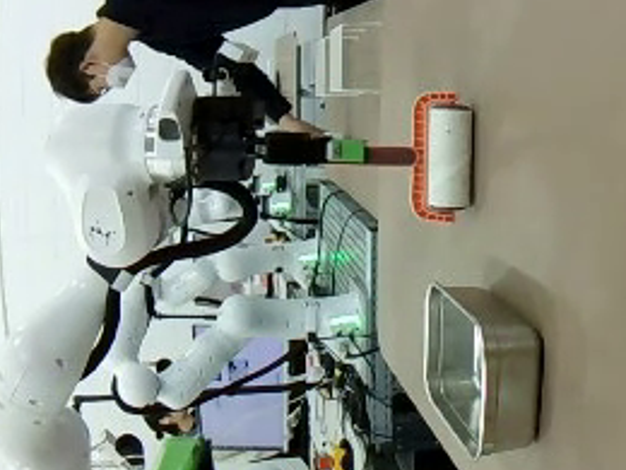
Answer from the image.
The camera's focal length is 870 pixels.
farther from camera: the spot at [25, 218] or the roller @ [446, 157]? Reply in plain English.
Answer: It's the spot at [25, 218].
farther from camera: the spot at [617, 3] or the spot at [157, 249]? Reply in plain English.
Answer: It's the spot at [157, 249].
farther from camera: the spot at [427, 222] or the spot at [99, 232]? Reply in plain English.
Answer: It's the spot at [427, 222].
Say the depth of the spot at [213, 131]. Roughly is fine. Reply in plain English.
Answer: About 91 cm from the camera.
